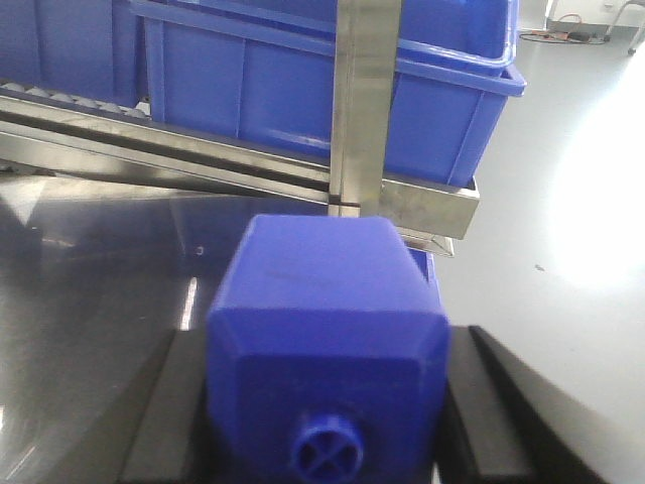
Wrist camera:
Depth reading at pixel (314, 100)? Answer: approximately 62.4 centimeters
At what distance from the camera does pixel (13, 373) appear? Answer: approximately 38.6 centimeters
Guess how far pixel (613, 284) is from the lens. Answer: approximately 162.3 centimeters
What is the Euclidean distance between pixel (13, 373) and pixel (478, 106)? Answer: approximately 54.0 centimeters
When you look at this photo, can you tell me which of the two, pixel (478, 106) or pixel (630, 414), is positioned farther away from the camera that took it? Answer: pixel (630, 414)
